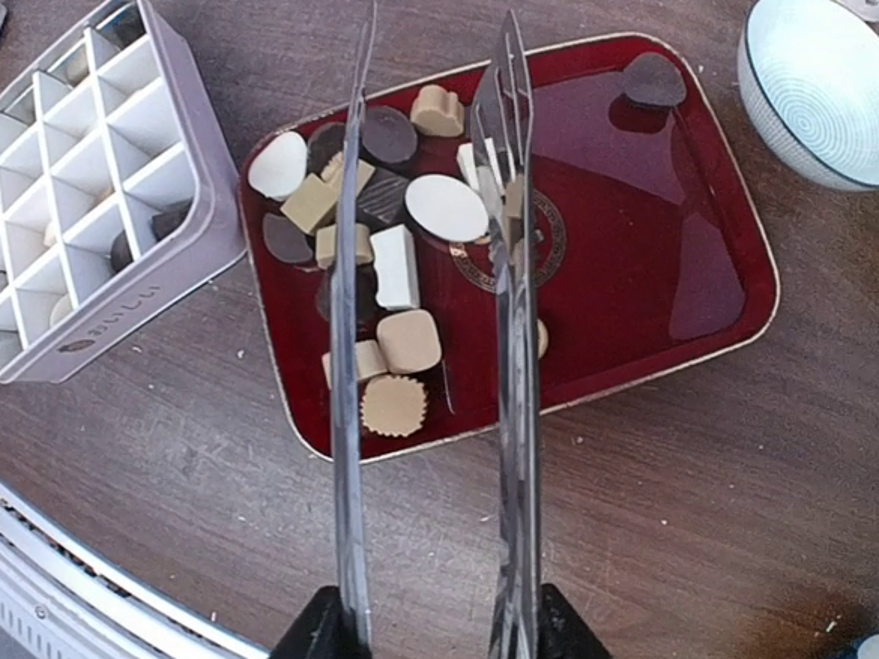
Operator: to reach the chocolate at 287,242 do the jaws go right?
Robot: No
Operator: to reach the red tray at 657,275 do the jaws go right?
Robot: Yes
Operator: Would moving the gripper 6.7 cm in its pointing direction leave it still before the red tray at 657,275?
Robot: Yes
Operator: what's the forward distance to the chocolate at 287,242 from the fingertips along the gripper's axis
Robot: Approx. 6.7 in
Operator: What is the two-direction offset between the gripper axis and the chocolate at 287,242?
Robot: 2.8 in to the left, 1.3 in up
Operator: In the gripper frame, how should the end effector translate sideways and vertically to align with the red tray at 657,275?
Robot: 4.2 in to the right, 0.9 in up
